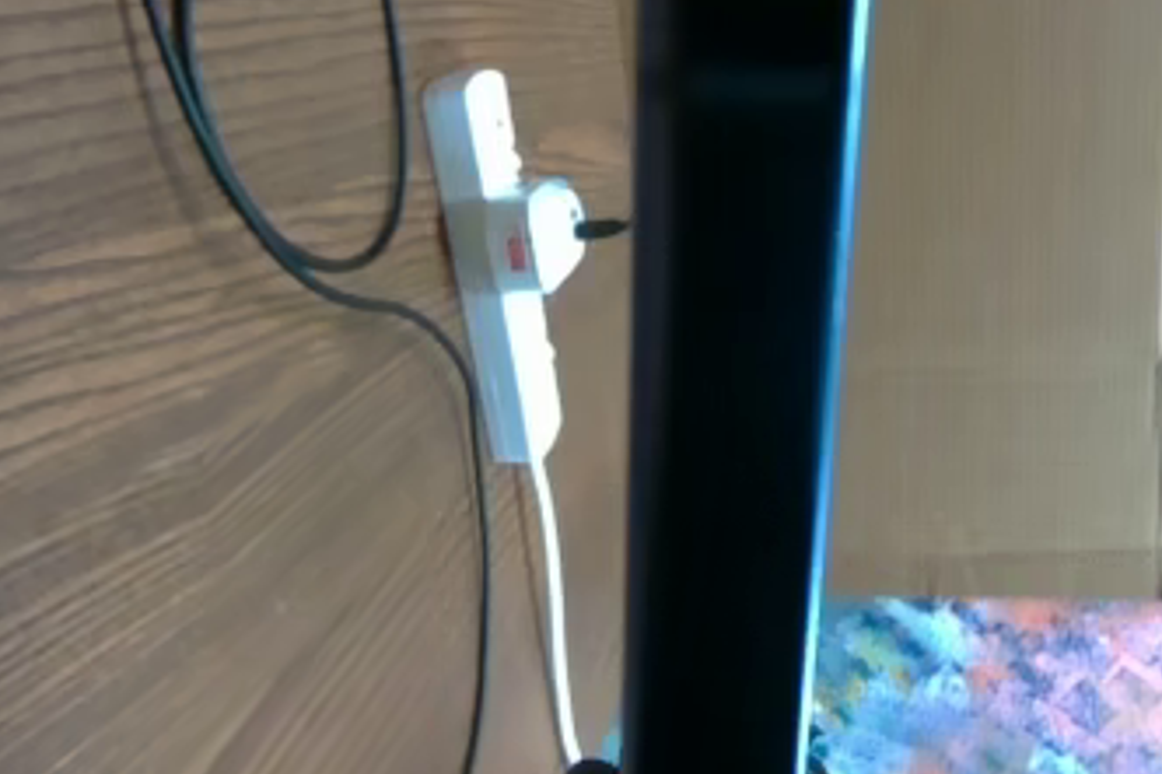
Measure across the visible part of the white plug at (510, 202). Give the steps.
Physical span ≈ 20.0 cm
Edge pixels: (485, 73), (556, 434)
Apparent span = √((556 - 485)² + (434 - 73)²) = 368 px
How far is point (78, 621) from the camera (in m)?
0.315
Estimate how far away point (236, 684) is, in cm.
38.7
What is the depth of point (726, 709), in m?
0.061
